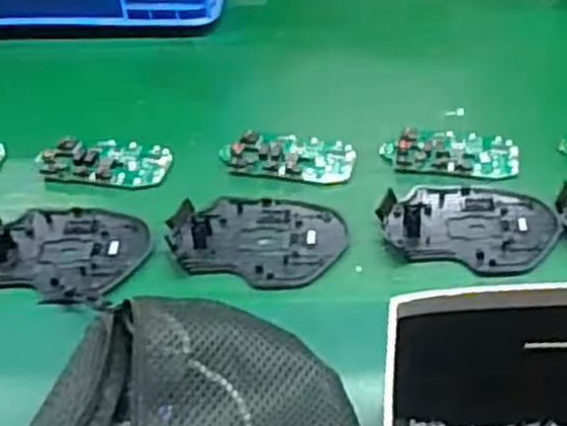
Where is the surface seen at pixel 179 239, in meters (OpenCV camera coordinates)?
(-0.068, 0.016, 0.533)

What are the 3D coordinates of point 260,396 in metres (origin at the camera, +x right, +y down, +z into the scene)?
(-0.011, 0.090, 0.411)

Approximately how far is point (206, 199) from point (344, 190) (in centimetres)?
9.6

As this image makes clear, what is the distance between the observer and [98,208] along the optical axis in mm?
565

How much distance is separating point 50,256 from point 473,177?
0.29m

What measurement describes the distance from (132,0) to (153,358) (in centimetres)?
39.3

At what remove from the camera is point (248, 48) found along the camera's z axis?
2.294 feet

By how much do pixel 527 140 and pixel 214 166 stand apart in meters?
0.23

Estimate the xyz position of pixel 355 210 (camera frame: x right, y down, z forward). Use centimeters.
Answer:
(4.9, -0.2, 53.9)

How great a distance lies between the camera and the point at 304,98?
2.133ft

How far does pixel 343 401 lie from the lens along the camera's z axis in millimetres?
409

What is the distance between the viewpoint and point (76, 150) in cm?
59.9

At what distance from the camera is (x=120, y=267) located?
522 millimetres

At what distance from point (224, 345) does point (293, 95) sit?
0.29 meters

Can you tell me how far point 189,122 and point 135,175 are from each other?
0.07m

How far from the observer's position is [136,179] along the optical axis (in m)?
0.58

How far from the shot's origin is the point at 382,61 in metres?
0.68

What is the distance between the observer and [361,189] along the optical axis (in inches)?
21.70
